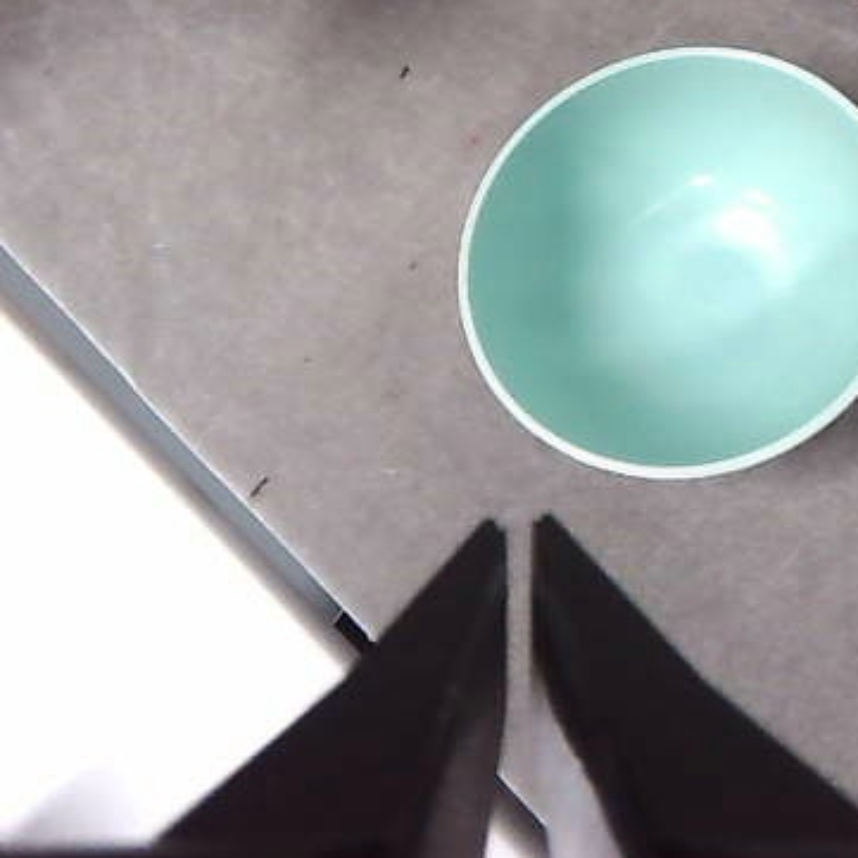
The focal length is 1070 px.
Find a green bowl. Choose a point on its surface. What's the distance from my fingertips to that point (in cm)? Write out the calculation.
Where the fingertips would meet: at (521, 553), depth ≈ 12.3 cm
Green bowl: at (688, 262), depth ≈ 33.8 cm
Ahead = object depth - fingertip depth = 33.8 - 12.3 = 21.5 cm
Right of the fingertips ≈ 5.4 cm
Down from the fingertips ≈ -4.0 cm
Total distance = √(ahead² + right² + down²) = √(21.5² + 5.4² + (-4.0)²) = 22.5 cm
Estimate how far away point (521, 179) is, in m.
0.320
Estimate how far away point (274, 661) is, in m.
0.340
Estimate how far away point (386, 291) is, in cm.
37.3
